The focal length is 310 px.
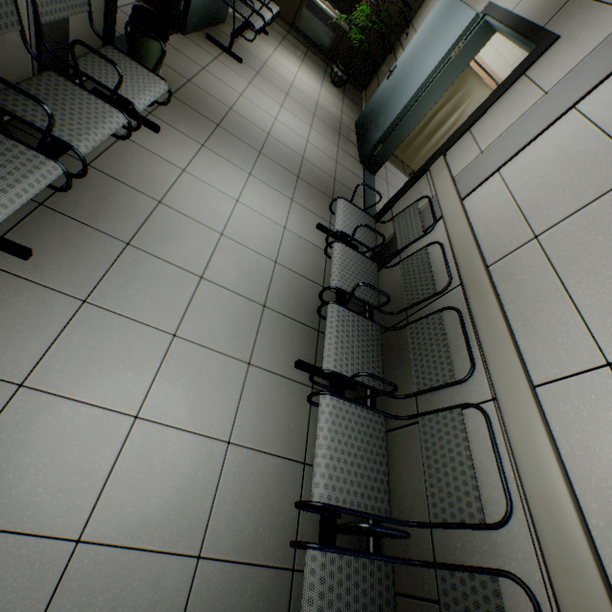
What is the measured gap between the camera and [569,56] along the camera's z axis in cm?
208

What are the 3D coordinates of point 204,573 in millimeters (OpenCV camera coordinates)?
(-459, 1205, 1380)

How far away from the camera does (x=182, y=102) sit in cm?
314

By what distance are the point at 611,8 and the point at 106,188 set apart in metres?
3.51

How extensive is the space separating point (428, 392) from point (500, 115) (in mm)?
2284

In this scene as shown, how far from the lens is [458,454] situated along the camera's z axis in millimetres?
1500

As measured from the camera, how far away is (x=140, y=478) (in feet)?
4.69

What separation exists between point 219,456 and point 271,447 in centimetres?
31

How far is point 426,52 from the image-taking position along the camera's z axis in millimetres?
4105

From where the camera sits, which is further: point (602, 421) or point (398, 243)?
point (398, 243)

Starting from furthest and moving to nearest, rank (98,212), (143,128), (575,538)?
(143,128), (98,212), (575,538)

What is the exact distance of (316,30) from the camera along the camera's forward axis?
6273mm

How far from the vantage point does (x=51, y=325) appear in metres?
1.55

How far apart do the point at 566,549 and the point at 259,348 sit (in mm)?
1722

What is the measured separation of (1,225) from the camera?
167 cm

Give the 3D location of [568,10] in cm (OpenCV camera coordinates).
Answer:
(196, -220, 228)

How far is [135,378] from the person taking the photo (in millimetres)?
1633

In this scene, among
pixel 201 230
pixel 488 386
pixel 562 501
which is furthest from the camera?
pixel 201 230

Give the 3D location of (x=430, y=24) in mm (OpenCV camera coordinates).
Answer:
(1754, -3958, 4301)

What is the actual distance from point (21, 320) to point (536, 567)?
2465 mm

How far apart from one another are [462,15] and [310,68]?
3.22 meters

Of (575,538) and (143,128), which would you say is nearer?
(575,538)

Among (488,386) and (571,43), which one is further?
(571,43)
